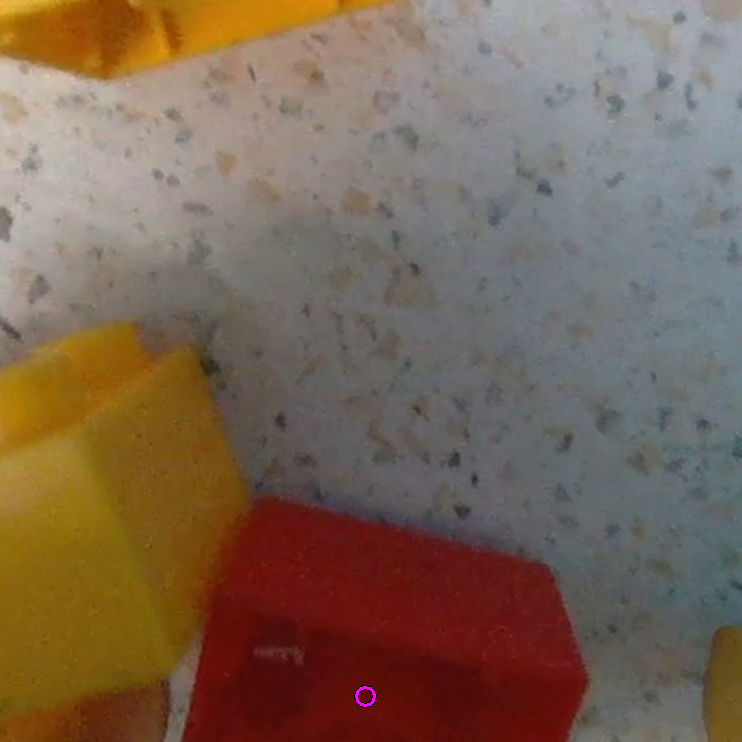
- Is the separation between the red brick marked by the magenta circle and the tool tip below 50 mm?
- yes
